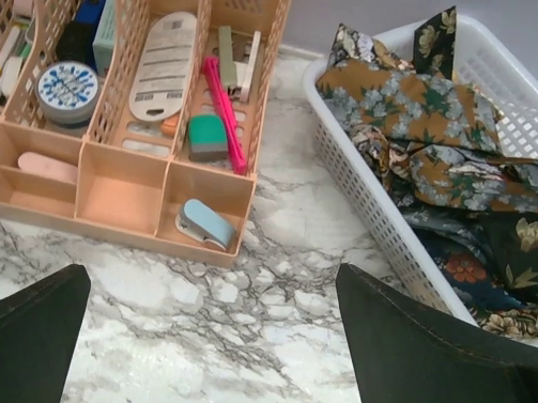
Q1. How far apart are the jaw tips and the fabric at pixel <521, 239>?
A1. Approximately 32.7 centimetres.

